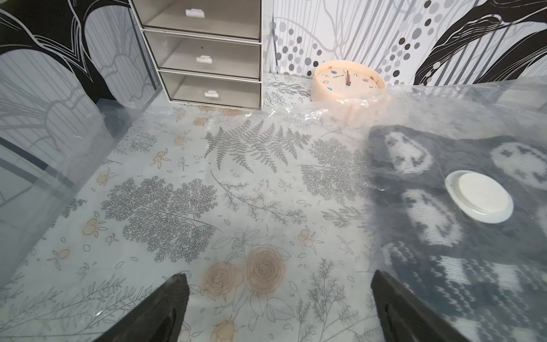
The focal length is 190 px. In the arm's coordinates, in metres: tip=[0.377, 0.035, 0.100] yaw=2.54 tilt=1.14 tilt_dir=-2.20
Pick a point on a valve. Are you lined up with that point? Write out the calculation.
Valve: at (479, 197)
Spot straight below the gripper: (269, 305)
Offset right in the picture ≈ 0.253 m
Offset up in the picture ≈ 0.103 m
Picture right, in the arm's axes = (cos(yaw), sin(yaw)) = (cos(2.54), sin(2.54)) = (-0.824, 0.566)
Picture up, in the arm's axes = (-sin(yaw), cos(yaw)) = (-0.566, -0.824)
Move = offset right * picture right + offset up * picture up = 0.253 * (-0.824, 0.566) + 0.103 * (-0.566, -0.824) = (-0.267, 0.058) m
Target = tip + move = (0.377, 0.035) + (-0.267, 0.058) = (0.110, 0.093) m
Distance to move = sqrt((-0.267)^2 + 0.058^2) = 0.273 m
Lined up (within 0.02 m)? 0.273 >= 0.02, so no
